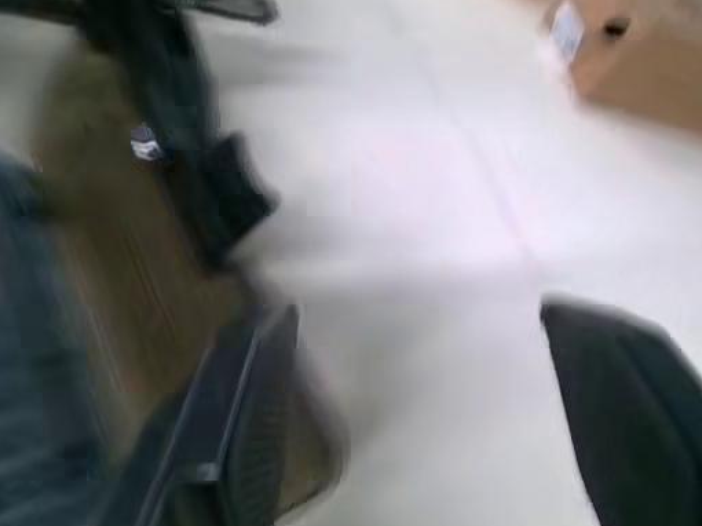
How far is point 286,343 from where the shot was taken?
9.0cm

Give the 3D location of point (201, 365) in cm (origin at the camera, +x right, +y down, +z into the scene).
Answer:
(-2.0, 1.4, 7.2)

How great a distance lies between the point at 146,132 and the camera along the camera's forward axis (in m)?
0.18

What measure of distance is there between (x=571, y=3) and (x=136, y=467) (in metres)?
0.53

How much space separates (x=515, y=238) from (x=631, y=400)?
0.967 feet

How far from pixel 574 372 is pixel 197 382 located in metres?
0.06

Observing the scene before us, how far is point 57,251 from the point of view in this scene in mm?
240

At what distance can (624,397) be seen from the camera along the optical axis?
0.233ft

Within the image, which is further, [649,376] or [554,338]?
[554,338]

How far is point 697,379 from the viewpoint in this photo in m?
0.07

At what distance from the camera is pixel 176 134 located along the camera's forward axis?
0.588 feet

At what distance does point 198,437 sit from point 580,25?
1.658 feet

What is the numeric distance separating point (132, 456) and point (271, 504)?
2.3 cm

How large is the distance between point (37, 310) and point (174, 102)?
0.11m

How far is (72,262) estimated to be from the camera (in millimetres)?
239

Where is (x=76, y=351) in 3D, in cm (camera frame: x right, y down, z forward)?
(-11.3, 3.7, 22.0)

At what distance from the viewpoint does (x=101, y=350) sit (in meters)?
0.22

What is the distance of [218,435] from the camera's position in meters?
0.06

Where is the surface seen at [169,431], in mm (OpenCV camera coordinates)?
(-21, 20, 63)

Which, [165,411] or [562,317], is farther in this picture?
[562,317]
